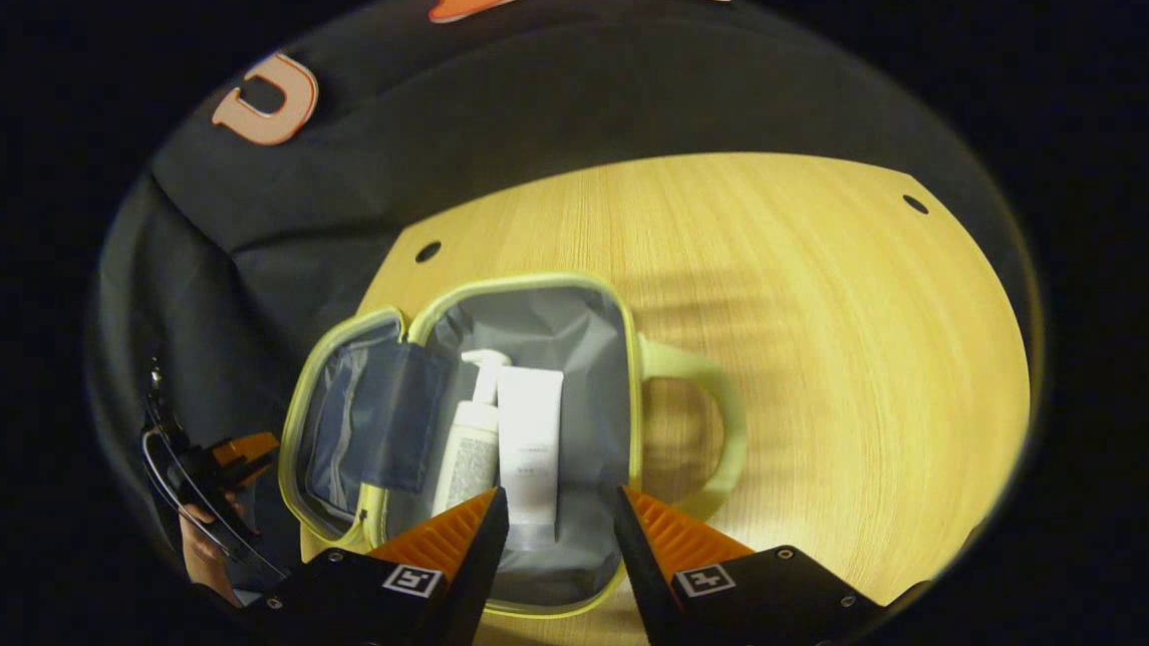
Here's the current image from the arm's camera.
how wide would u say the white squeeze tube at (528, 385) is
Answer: About 0.044 m.
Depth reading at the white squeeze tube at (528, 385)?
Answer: About 0.267 m.
